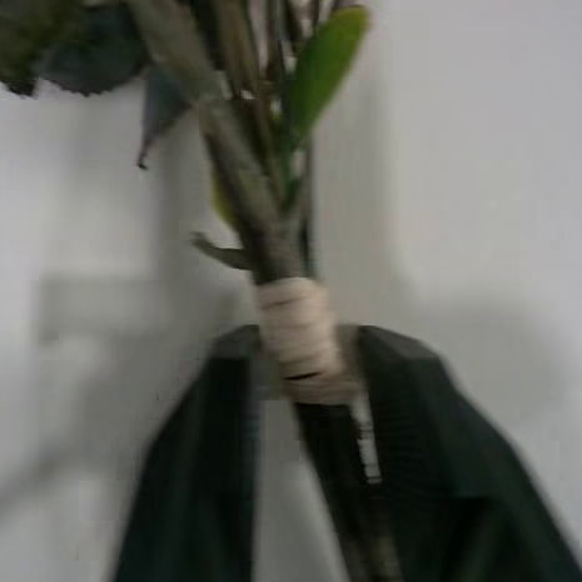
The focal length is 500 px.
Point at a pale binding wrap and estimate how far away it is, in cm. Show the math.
Location: (297, 336)
Edges: (281, 279), (324, 402)
Size in the image = sqrt((324 - 281)**2 + (402 - 279)**2) = 130 px
Real size ~ 2.4 cm
Depth = focal length * real size / size in the image = 500 * 2.4 / 130 = 9.2 cm
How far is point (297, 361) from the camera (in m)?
0.09
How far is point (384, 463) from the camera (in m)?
0.08
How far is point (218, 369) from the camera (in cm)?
7.8
